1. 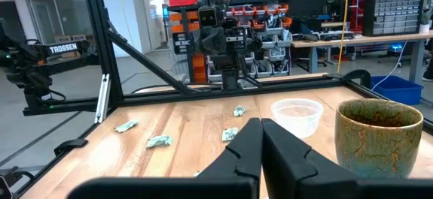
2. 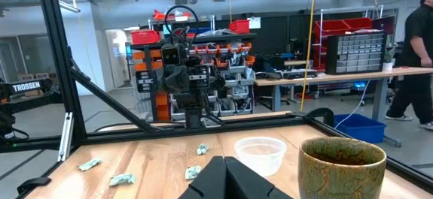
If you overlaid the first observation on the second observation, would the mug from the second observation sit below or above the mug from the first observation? below
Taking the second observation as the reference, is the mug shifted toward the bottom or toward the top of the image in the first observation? toward the top
